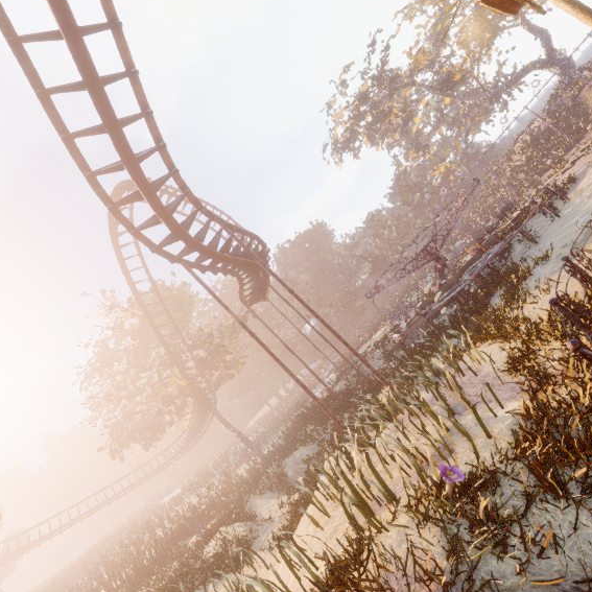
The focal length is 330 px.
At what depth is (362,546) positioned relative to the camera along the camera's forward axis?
4.94 meters

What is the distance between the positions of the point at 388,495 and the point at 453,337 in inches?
395

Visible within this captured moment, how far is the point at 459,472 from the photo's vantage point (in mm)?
4667

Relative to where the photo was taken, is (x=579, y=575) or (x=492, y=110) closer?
(x=579, y=575)

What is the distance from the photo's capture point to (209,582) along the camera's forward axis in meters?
11.5

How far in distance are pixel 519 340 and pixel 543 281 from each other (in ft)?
7.14

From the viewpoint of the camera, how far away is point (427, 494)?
5026mm

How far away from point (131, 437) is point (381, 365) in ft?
68.7

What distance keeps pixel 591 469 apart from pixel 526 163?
44.5m

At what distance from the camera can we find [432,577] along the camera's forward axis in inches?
146

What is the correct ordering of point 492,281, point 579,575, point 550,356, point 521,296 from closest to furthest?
1. point 579,575
2. point 550,356
3. point 521,296
4. point 492,281

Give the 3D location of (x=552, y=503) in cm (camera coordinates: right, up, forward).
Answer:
(322, -261, 413)

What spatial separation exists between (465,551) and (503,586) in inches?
18.2

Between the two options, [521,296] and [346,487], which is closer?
[346,487]

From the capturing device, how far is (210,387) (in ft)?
95.8

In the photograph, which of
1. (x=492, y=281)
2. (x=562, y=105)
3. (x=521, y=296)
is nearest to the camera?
(x=521, y=296)

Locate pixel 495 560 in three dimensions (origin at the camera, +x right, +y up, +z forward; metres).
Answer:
(2.29, -3.03, 3.77)

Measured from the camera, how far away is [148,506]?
45.6 m

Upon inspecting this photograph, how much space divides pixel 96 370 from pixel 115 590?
15793 millimetres

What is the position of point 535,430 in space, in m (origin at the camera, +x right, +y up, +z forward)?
(3.82, -2.16, 5.29)

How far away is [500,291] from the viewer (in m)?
13.8

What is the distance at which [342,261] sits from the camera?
249 feet

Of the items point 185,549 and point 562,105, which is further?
point 562,105
